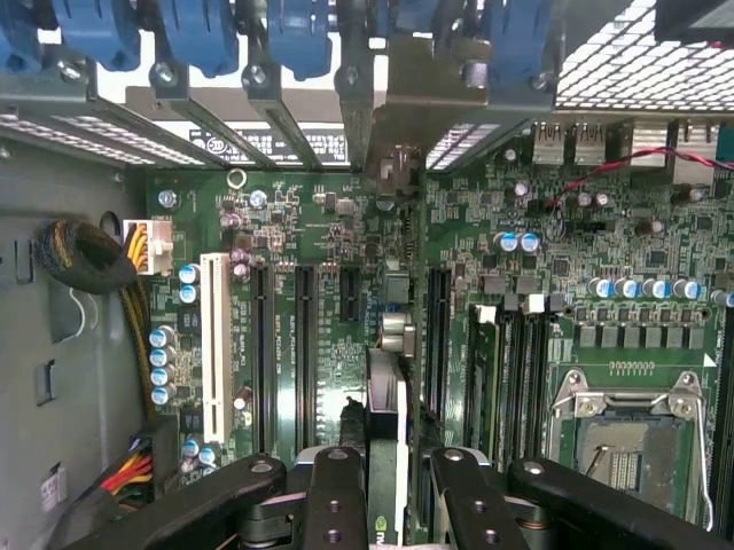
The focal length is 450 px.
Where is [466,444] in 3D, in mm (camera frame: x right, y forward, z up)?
(48, 217, -79)

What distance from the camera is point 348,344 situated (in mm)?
214

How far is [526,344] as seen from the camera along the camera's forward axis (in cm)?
21.1

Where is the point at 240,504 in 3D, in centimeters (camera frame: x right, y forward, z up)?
(-2.5, 9.0, -4.5)

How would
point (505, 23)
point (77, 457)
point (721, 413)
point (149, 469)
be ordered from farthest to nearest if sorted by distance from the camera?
point (721, 413) → point (149, 469) → point (77, 457) → point (505, 23)

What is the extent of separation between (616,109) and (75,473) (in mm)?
249

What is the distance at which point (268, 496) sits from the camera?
0.094 metres

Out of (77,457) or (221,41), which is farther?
(77,457)

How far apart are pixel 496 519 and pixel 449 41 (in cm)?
9.3

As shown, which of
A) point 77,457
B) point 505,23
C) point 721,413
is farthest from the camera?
point 721,413

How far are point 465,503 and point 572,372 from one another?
15.5cm

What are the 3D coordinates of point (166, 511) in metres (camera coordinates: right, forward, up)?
(-0.037, 0.083, -0.043)

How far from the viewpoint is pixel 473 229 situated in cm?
21.0

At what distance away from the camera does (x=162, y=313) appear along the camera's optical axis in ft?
0.695

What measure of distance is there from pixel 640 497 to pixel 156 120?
0.870ft

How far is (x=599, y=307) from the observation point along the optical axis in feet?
0.701

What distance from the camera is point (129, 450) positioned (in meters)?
0.206

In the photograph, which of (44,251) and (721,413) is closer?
(44,251)

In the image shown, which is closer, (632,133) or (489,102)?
(489,102)

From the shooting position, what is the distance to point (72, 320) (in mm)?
167

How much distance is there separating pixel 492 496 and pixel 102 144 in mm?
153

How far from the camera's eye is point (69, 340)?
0.167 metres

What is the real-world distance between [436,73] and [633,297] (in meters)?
0.165
